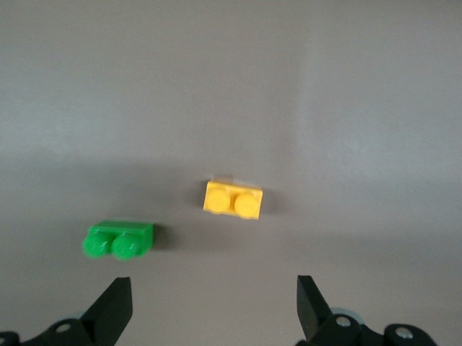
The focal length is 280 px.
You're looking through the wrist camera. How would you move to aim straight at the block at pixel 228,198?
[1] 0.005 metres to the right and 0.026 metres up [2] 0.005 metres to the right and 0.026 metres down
1

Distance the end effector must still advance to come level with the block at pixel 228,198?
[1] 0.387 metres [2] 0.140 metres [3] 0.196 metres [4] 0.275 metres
2

